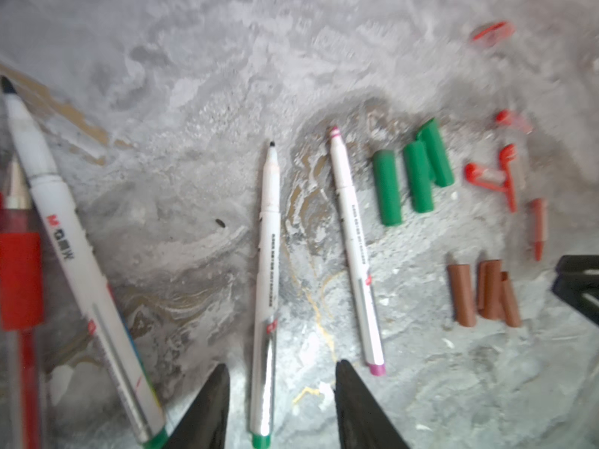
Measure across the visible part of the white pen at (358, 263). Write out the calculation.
Physical size ≈ 12.8 cm
Edges: (336, 127), (376, 375)
Size in pixels = √((376 − 336)² + (375 − 127)²) = 251 px
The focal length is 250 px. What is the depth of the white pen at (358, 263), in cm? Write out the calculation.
Distance from the camera = focal length × physical size / size in pixels = 250 × 12.8 / 251 = 12.7 cm
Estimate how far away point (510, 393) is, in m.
0.204
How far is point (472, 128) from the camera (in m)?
0.189
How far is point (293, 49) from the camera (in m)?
0.129
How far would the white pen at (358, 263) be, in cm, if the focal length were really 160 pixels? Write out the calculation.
Distance from the camera = focal length × physical size / size in pixels = 160 × 12.8 / 251 = 8.2 cm
